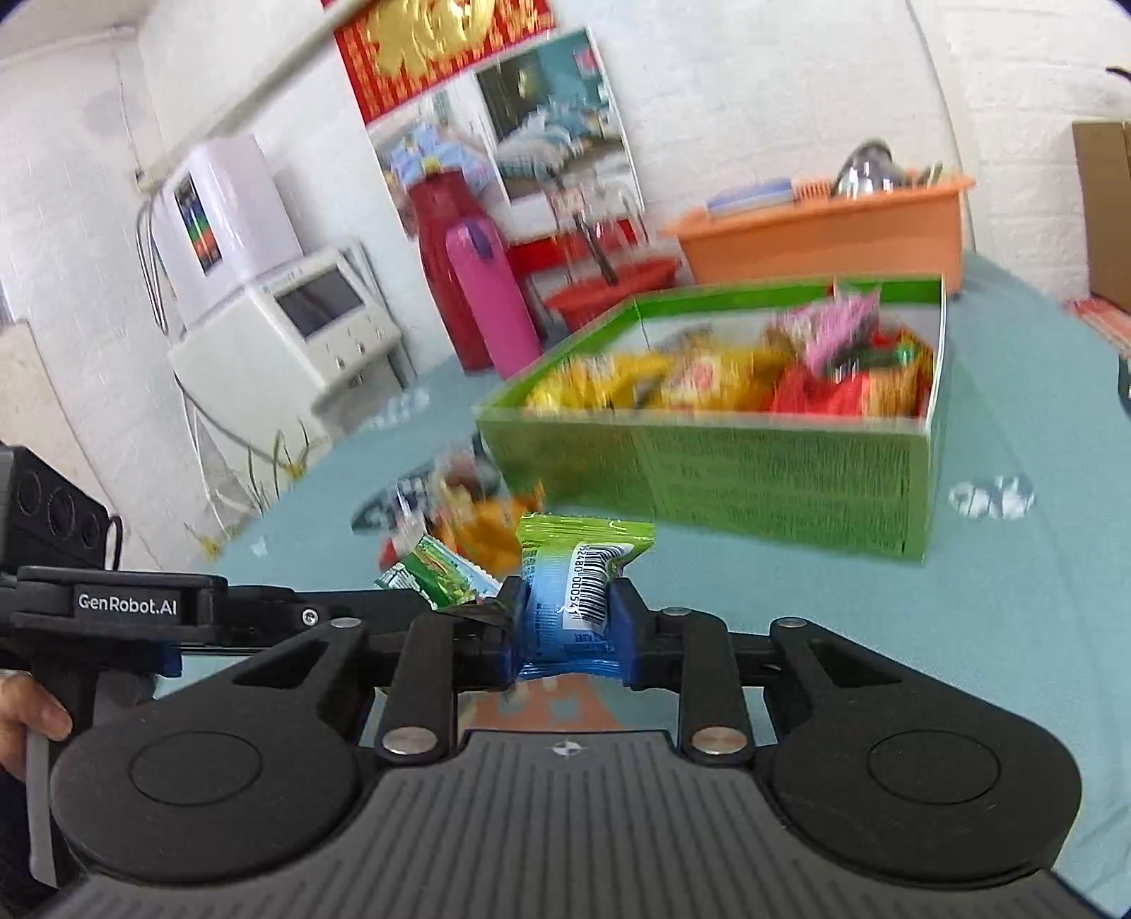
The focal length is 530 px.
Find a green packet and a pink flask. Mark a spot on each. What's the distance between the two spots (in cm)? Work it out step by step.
Green packet: at (571, 556), depth ≈ 13.6 cm
Pink flask: at (477, 253), depth ≈ 54.0 cm
Offset in the image plane ≈ 27.1 cm
Depth offset = 54.0 - 13.6 = 40.4 cm
Straight-line distance = √(offset in the image plane² + depth offset²) = √(27.1² + 40.4²) = 48.6 cm
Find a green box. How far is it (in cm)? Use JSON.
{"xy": [834, 483], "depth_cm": 19.3}
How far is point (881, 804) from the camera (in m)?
0.040
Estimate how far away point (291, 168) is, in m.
0.758
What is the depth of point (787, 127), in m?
0.518
